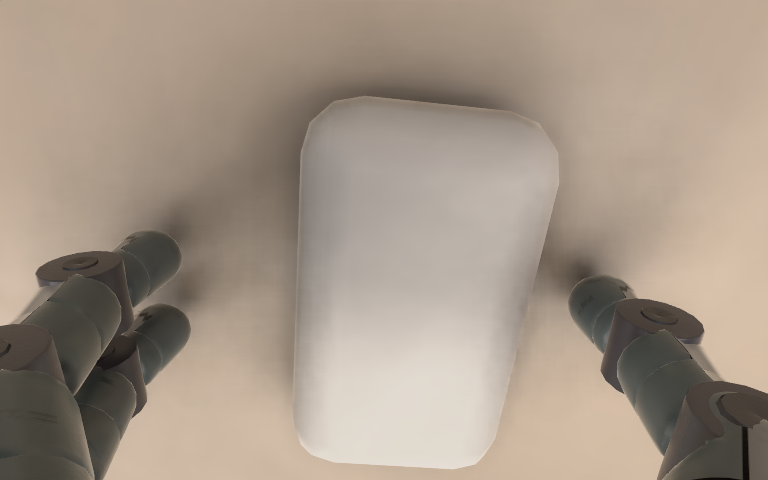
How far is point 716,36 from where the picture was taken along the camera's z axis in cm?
11.5

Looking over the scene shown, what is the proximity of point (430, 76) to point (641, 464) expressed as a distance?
0.546ft

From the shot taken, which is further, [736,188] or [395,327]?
[736,188]

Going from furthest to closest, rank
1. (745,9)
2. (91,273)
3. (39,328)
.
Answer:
(745,9), (91,273), (39,328)

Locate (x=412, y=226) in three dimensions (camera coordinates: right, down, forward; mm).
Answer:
(7, -3, 100)

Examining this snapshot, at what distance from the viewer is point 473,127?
98mm

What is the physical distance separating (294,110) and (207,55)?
0.03 meters

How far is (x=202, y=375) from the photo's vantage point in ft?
0.49

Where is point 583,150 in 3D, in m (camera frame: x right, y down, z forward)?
(0.057, -0.026, 0.125)

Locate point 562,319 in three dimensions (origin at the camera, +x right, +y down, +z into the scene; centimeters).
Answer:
(5.9, 2.6, 14.5)

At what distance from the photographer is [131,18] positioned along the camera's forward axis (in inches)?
4.35

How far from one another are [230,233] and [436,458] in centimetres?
9.0

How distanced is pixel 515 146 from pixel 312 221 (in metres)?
0.05

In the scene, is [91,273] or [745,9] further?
[745,9]

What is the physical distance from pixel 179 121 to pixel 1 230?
66 mm

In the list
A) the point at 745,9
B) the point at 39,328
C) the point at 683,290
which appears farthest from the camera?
the point at 683,290

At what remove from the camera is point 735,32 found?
0.12 meters

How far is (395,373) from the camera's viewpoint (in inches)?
4.53

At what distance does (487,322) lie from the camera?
11.0 cm

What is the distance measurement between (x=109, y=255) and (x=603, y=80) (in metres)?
0.13

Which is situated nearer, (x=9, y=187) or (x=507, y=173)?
(x=507, y=173)

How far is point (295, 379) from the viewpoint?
0.13 meters

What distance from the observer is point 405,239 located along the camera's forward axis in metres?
0.10
